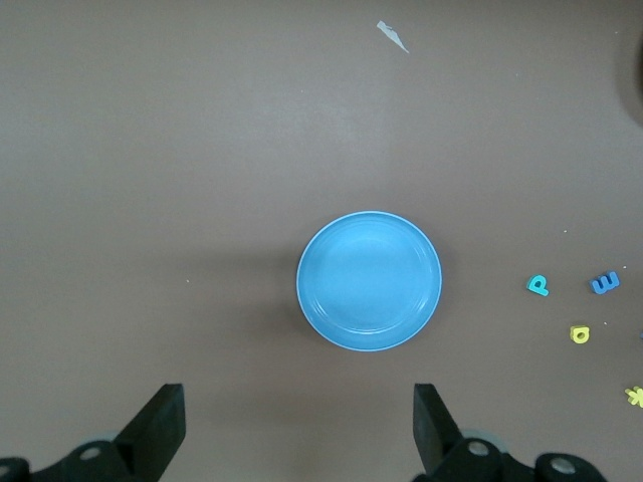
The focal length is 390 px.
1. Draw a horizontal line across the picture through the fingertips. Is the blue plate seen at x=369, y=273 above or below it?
above
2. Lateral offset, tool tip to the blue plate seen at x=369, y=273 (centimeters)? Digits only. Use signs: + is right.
7.2
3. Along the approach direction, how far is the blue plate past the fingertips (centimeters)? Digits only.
37.9
